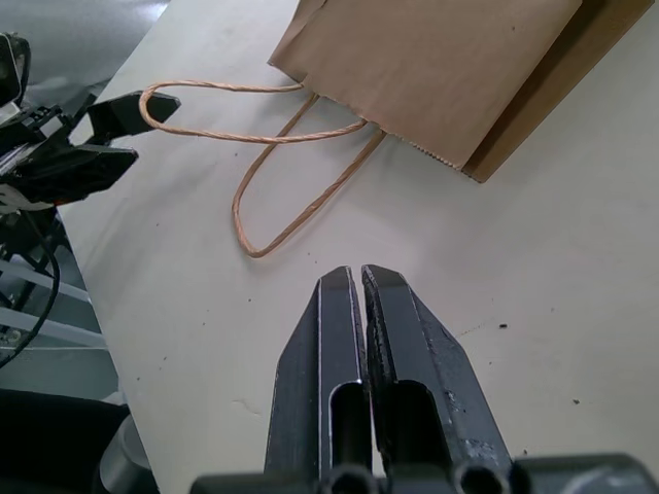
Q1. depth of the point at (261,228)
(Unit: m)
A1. 0.225 metres

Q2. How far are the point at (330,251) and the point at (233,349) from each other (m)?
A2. 0.067 metres

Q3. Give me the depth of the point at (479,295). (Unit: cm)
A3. 13.7 centimetres

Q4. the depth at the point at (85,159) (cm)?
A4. 24.4 centimetres

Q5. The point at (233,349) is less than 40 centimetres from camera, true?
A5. yes

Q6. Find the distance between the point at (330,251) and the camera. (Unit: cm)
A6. 18.6 centimetres

